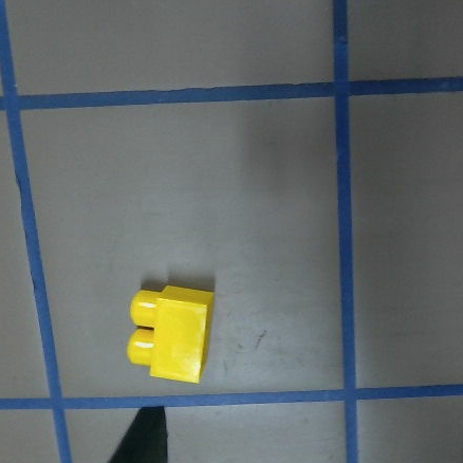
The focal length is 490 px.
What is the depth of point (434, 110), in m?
0.338
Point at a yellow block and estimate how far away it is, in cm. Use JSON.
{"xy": [170, 317], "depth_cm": 34.7}
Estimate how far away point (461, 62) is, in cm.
33.2
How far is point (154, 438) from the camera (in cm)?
13.3
